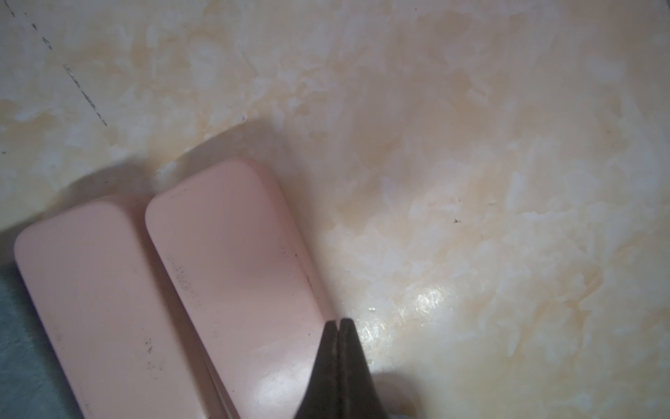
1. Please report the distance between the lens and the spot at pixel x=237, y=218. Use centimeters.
13.4
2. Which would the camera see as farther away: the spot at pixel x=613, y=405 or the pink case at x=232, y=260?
spot at pixel x=613, y=405
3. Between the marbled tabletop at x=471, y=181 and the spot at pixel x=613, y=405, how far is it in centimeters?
17.9
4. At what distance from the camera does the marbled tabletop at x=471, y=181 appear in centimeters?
15.8
